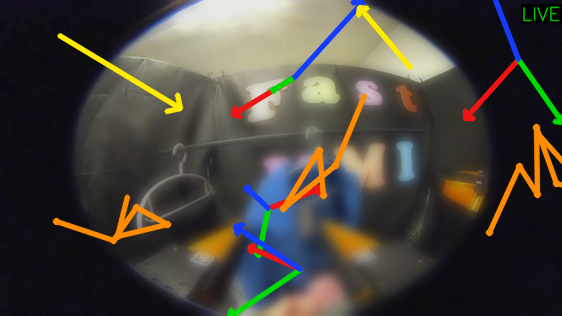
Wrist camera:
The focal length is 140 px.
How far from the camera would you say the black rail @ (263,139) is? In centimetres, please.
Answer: 29.5
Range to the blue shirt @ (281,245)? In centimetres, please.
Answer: 17.2
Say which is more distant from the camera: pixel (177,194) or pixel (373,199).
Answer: pixel (373,199)
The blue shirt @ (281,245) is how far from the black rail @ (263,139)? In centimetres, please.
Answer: 23.4
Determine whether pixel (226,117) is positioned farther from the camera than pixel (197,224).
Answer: yes
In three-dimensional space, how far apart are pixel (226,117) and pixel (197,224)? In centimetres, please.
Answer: 72.0
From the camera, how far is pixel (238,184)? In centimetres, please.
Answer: 75.5
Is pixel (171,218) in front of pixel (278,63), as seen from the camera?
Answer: yes
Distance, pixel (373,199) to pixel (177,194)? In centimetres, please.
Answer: 88.2
